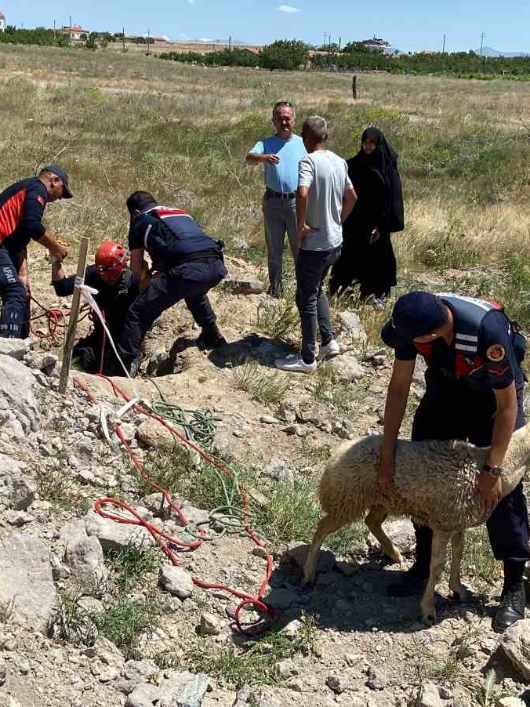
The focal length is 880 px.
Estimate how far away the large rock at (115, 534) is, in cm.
445.3
